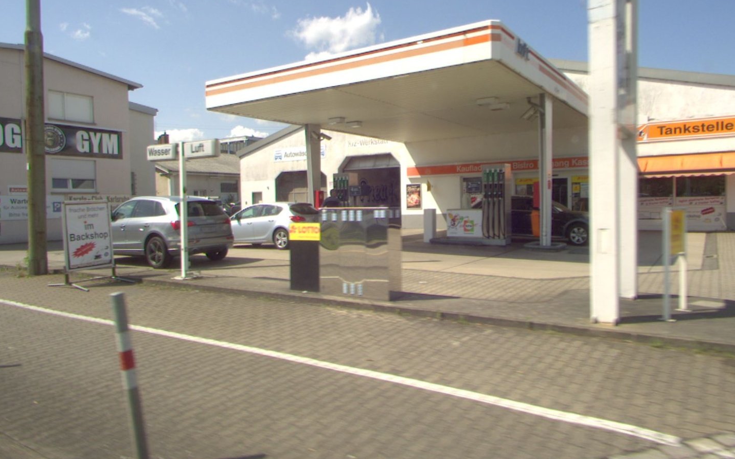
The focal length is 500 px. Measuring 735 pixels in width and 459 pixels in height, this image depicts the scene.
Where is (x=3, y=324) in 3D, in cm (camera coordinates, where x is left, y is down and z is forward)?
(454, 114, 651)

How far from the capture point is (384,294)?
7.83 meters

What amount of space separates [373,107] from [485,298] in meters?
9.40

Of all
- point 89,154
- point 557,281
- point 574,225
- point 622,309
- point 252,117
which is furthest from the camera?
point 89,154

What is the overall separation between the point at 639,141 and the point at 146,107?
1475 inches

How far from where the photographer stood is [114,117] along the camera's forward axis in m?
25.5

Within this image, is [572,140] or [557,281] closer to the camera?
[557,281]

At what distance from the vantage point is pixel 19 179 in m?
22.2

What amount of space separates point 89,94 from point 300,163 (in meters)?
10.9

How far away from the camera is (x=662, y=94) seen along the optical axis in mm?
18801

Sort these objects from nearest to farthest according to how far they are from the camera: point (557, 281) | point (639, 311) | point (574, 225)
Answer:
point (639, 311)
point (557, 281)
point (574, 225)

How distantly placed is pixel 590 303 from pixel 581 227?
31.3ft

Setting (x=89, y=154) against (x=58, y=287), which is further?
(x=89, y=154)

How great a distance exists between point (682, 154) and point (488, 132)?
24.7ft

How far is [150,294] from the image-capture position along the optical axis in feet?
27.6

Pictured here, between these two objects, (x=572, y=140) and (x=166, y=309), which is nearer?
(x=166, y=309)

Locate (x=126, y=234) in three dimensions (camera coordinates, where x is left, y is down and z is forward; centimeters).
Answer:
(587, 10, 1258)

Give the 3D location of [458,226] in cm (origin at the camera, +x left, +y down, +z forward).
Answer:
(-285, -8, 1571)

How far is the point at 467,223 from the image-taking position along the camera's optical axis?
1554 centimetres

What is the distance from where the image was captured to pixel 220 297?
7.86 metres

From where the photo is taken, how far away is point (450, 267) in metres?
11.2

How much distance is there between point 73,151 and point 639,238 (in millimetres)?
24720

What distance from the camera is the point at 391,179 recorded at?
108ft
